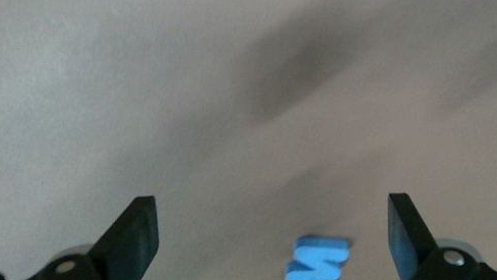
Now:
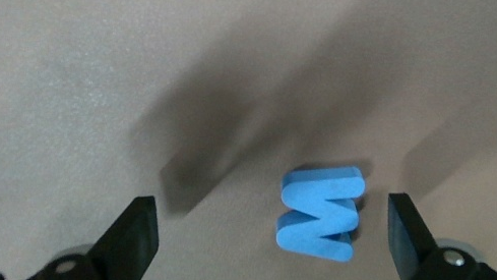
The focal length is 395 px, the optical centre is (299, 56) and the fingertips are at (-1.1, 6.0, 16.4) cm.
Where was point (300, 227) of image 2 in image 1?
[302, 274]
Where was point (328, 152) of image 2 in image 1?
[327, 229]
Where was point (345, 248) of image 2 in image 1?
out of view
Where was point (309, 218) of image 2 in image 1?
[308, 269]
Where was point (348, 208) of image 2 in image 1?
[334, 266]
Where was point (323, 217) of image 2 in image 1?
[318, 269]
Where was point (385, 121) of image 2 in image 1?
[368, 215]
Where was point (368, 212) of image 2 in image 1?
[347, 268]
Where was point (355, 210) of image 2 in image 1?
[339, 268]
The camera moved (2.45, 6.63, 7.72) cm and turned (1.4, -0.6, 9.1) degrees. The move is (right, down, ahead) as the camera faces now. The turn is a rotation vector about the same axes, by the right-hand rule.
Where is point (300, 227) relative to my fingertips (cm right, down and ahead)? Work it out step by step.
Match in image 1: (302, 274)
Lens distortion: small
Without the rotation = (302, 274) rotated by (-1.4, 0.6, -9.1) degrees = (342, 283)
Disparity in y = 283 - 227 = 56 px
Pixels from centre = 283 - 56 = 227 px
Depth = (focal length · move down - pixels from centre · move ahead) / disparity = (395 · 6.63 - 227 · 7.72) / 56 = (2618.85 - 1752.44) / 56 = 866.41 / 56 = 15.5 cm
Right of the camera = (x - centre x) · depth / focal length = (300 - 299) · 15.5 / 395 = 0.0 cm
Down from the camera = (y - centre y) · depth / focal length = (227 - 56) · 15.5 / 395 = 6.7 cm
Offset = (right, down, depth) - fingertips = (0.0, 6.7, 15.5) - (-1.1, 6.0, 16.4) = (1.1, 0.7, -0.9) cm
Would closing now pinch that exact spot? yes
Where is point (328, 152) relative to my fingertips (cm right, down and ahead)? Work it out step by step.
Match in image 1: (327, 229)
Lens distortion: small
Without the rotation = (327, 229) rotated by (-1.4, 0.6, -9.1) degrees = (360, 234)
Disparity in y = 234 - 152 = 82 px
Pixels from centre = 234 - 56 = 178 px
Depth = (focal length · move down - pixels from centre · move ahead) / disparity = (395 · 6.63 - 178 · 7.72) / 82 = (2618.85 - 1374.16) / 82 = 1244.69 / 82 = 15.2 cm
Right of the camera = (x - centre x) · depth / focal length = (328 - 299) · 15.2 / 395 = 1.1 cm
Down from the camera = (y - centre y) · depth / focal length = (152 - 56) · 15.2 / 395 = 3.7 cm
Offset = (right, down, depth) - fingertips = (1.1, 3.7, 15.2) - (-1.1, 6.0, 16.4) = (2.2, -2.3, -1.2) cm
Would closing now pinch that exact spot? no
